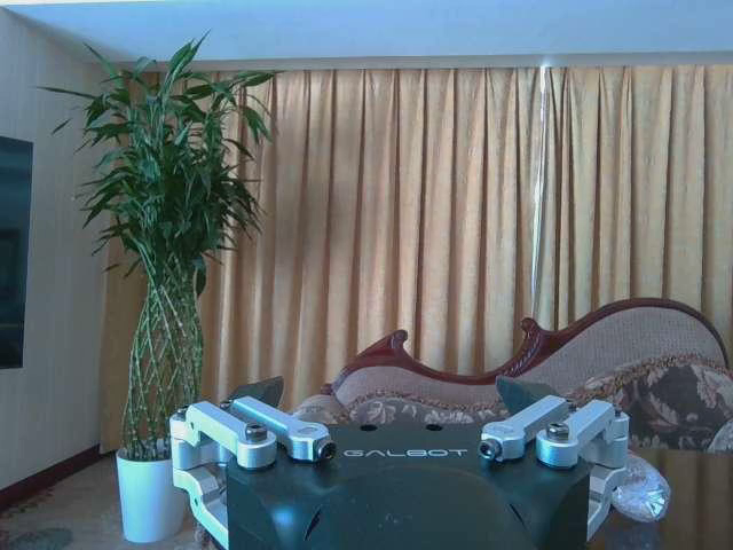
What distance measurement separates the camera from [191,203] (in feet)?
6.26

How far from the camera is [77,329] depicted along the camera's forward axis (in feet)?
8.20

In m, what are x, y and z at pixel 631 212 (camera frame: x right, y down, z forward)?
(1.452, -0.379, 2.472)

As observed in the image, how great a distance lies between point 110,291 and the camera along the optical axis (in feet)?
8.81

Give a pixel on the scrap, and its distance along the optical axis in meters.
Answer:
(638, 489), 0.510 meters

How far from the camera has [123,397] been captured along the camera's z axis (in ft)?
8.64

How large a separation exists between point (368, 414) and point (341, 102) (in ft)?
5.94

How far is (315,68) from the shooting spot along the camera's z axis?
2.62m

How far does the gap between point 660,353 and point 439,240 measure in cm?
118.6

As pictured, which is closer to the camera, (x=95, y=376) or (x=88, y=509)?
(x=88, y=509)

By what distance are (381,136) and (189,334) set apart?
150.0cm

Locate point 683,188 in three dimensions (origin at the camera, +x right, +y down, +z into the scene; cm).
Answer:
(171.8, -50.6, 244.2)

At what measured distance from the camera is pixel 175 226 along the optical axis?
1904mm

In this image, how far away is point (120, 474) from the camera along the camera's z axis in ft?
6.12

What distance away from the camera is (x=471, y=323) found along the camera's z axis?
8.226 ft

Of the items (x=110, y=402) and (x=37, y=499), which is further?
(x=110, y=402)

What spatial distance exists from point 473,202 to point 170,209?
5.112 feet
